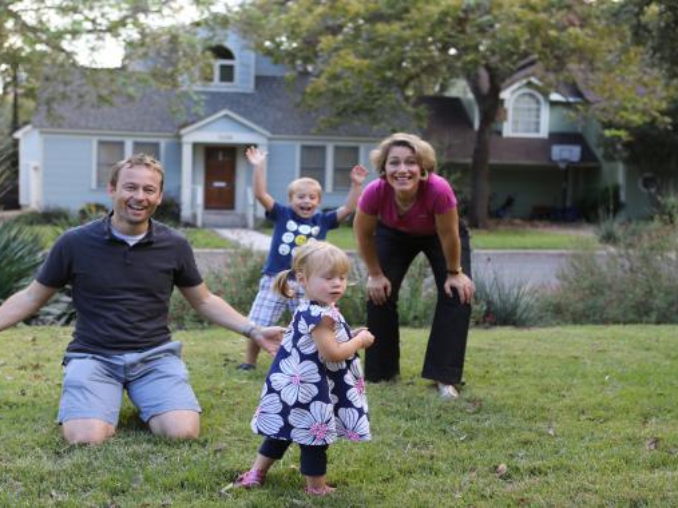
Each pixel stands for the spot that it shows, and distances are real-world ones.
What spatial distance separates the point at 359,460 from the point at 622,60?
20.8 metres

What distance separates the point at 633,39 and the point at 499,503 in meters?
11.3

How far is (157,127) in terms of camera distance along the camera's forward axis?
29733mm

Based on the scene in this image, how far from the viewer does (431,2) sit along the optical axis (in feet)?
76.7

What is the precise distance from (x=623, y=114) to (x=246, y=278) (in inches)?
716

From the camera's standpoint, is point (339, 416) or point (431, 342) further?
point (431, 342)

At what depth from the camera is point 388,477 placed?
4.45 metres

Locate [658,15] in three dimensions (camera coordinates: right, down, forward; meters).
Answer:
(4.41, -3.30, 13.07)

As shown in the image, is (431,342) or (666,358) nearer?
(431,342)

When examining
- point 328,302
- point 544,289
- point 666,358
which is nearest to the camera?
point 328,302

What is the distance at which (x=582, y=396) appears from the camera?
6.23 meters

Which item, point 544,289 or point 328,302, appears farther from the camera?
point 544,289

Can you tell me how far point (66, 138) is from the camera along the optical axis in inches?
1142

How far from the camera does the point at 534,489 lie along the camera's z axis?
423cm

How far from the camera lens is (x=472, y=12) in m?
24.1

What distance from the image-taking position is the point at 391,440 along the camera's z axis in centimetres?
506

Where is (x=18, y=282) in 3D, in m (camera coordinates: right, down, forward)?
(-3.49, 0.31, 10.11)

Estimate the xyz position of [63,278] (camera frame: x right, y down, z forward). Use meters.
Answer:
(-1.51, 0.14, 5.08)

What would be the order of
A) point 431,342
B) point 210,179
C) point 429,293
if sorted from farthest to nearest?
point 210,179
point 429,293
point 431,342

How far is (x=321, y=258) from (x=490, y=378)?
3.19 m

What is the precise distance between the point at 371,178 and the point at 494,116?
4244 millimetres

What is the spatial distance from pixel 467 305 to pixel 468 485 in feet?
6.88

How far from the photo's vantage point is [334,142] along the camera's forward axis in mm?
30884
